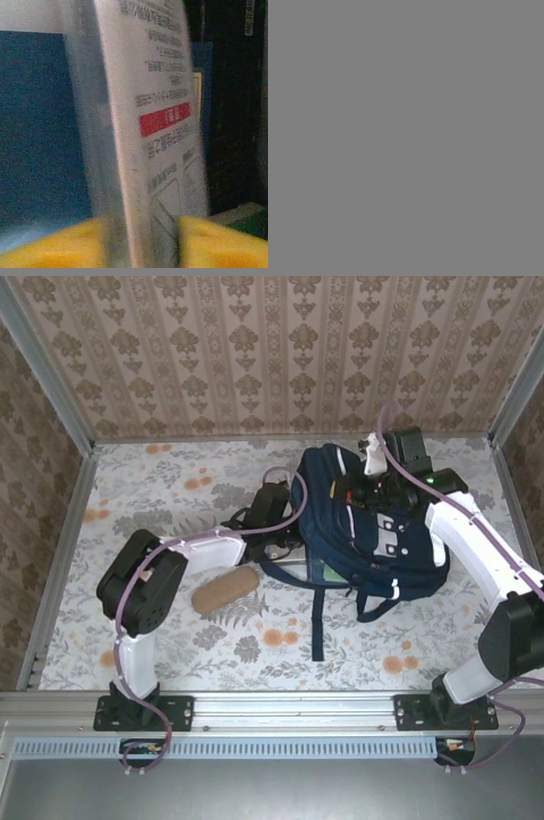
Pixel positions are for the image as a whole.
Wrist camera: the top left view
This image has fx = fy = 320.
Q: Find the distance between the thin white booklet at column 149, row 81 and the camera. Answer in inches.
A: 4.0
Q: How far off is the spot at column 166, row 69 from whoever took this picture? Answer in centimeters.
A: 11.6
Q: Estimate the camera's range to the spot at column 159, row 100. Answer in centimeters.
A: 10.7
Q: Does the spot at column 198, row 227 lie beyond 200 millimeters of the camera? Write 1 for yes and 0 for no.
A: 0
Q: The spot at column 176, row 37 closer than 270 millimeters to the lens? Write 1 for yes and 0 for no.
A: 1
